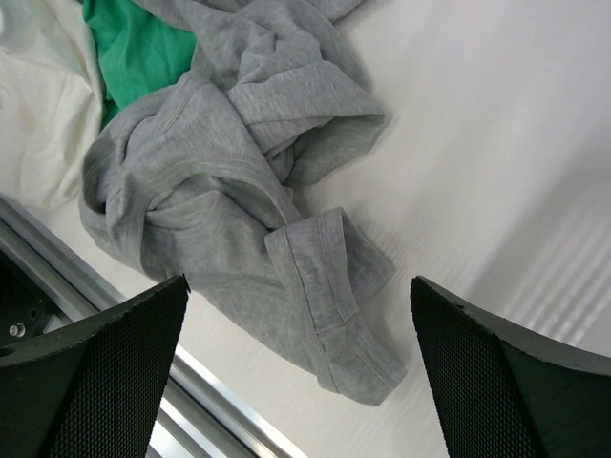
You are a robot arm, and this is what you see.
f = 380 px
### Work out how far the green garment near <145, 54> is from the camera's viewpoint.
28.2 centimeters.

### Tell me how far the end effector's fingertips are from the white garment near <50, 73>.
29.5 centimeters.

### Sideways, where's the grey garment near <189, 172> compared to the fingertips?
Left by 7.2 centimeters.

### How far left or right should I steer the arm to line up with the green garment near <145, 54>?
Left by 11.7 centimeters.

